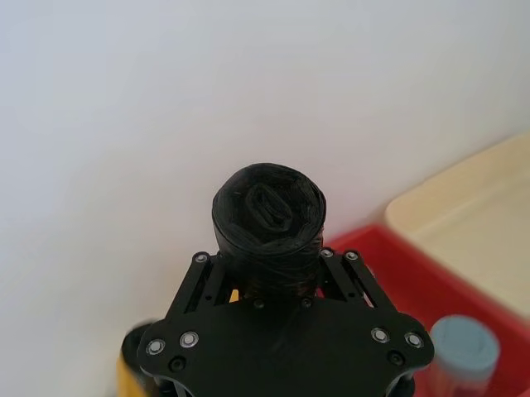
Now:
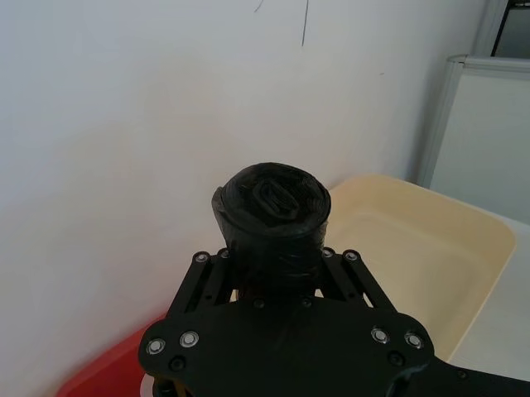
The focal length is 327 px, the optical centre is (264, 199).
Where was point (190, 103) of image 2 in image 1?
[358, 65]
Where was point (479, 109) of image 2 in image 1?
out of view
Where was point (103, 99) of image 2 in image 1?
[300, 63]
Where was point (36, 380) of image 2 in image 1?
hidden
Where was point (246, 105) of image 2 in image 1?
[402, 65]
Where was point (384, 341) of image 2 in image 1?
on the gripper
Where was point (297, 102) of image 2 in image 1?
[450, 59]
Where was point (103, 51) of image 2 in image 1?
[302, 26]
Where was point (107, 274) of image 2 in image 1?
hidden
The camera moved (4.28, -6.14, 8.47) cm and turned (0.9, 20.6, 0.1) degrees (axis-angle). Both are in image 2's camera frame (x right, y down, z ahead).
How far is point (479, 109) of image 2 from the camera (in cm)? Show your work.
Same point in image 1: out of view, so can't triangulate
Estimated depth ≈ 76.1 cm
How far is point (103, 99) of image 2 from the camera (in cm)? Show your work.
Same point in image 1: (300, 63)
Lens distortion: small
With the camera's turn undone = (300, 63) rotated by (-0.9, -20.6, -0.1) degrees = (180, 66)
Disparity in x = 180 - 103 = 77 px
Pixels from centre = 180 - 264 = -84 px
Depth = (focal length · move right - pixels from centre · move ahead) / disparity = (327 · 4.28 - (-84) · 8.47) / 77 = (1399.56 - (-711.48)) / 77 = 2111.04 / 77 = 27.4 cm
